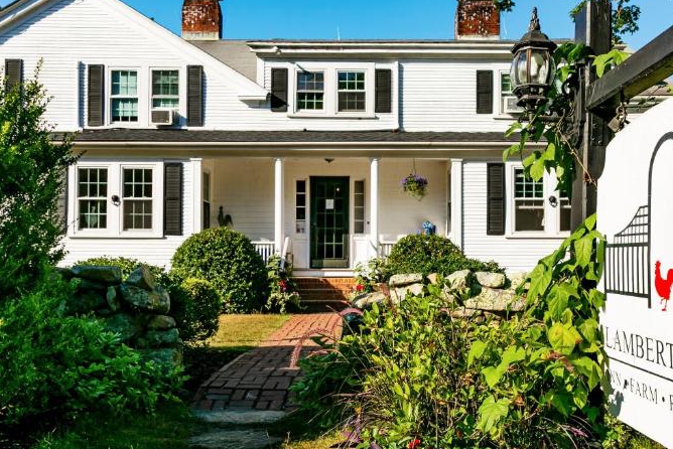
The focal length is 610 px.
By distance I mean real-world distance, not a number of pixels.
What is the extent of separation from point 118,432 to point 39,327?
0.95m

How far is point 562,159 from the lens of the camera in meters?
2.53

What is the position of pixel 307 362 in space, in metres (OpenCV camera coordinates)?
(-0.25, 1.23, 5.41)

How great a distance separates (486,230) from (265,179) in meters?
5.81

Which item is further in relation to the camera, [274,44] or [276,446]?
[274,44]

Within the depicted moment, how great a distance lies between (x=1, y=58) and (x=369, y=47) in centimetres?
876

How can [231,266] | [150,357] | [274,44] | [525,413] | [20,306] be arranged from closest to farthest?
[525,413]
[20,306]
[150,357]
[231,266]
[274,44]

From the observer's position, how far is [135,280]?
20.6 feet

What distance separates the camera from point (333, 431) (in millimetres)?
4467

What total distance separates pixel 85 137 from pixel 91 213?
5.86ft

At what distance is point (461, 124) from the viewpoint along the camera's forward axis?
1512 cm

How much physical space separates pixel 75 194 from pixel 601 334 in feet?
47.6

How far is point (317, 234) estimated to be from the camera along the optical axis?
16041 mm

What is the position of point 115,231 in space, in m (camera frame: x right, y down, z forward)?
(-5.17, 0.17, 14.72)

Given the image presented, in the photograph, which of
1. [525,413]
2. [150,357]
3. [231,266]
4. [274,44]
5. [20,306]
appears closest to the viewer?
[525,413]

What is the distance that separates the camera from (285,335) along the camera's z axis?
9.35 meters

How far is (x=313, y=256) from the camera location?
16.0m

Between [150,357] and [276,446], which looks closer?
[276,446]

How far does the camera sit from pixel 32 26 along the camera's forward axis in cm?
1530

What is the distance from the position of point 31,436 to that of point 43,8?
1388cm

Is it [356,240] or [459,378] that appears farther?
[356,240]

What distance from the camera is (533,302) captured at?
2.40m

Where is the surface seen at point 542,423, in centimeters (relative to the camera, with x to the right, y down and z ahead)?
(78, 75, 224)
